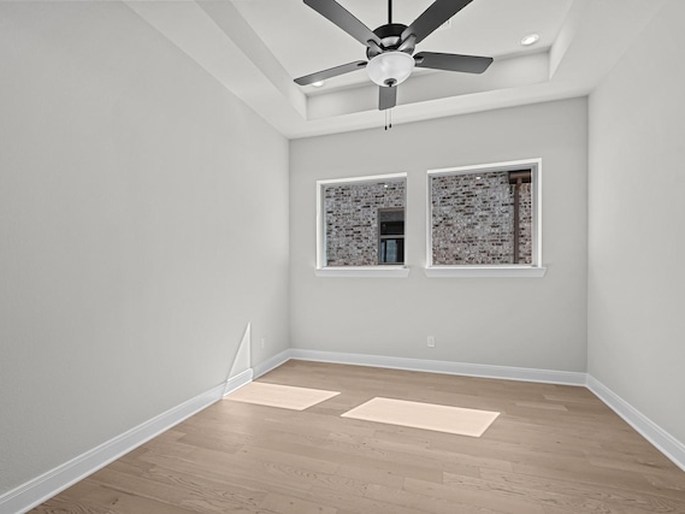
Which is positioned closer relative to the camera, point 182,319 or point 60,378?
point 60,378

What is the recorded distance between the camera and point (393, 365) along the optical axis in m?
3.75

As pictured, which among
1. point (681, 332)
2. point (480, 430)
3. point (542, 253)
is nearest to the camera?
point (681, 332)

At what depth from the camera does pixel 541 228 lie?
3.31 m

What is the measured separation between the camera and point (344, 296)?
3942 mm

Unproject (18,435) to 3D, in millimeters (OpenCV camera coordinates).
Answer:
(-1516, 834, 1562)

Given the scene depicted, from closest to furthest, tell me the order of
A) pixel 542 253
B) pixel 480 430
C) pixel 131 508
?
1. pixel 131 508
2. pixel 480 430
3. pixel 542 253

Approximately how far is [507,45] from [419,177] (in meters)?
1.36

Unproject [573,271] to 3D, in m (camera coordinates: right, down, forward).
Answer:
(2.19, 0.14, 3.20)

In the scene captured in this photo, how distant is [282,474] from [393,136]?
3.31 meters

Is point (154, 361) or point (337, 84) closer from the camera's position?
point (154, 361)

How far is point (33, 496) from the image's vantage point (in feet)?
5.25

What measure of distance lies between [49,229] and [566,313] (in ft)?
13.1

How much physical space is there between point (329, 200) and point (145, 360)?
2.66 metres

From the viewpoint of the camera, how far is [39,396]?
1643 millimetres

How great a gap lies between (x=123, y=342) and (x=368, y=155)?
295cm

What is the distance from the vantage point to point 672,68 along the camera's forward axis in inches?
78.9

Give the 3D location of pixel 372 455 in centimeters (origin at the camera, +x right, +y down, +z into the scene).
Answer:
(18, 121, 204)

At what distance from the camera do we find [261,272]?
3557mm

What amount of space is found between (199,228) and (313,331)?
6.40ft

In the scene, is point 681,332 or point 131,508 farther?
point 681,332

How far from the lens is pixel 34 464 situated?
1.62m

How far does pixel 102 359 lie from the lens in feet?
6.41
